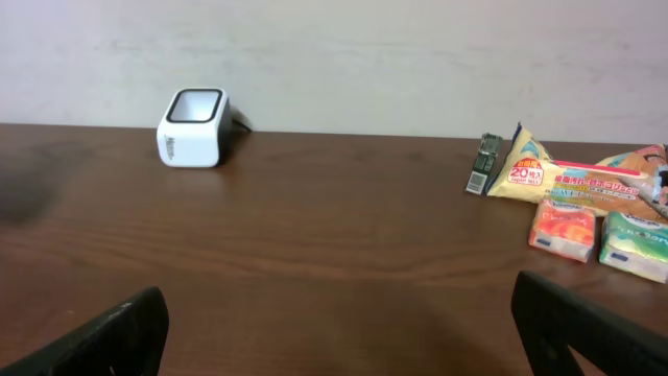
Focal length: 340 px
(1) Is the packet at pixel (634,249) rightward of where the gripper currently is? Write 1 for yes and 0 for no.
Solution: 1
(2) Forward distance along the tool axis, fingertips to the packet at pixel (634,249) in meters?
Solution: 0.198
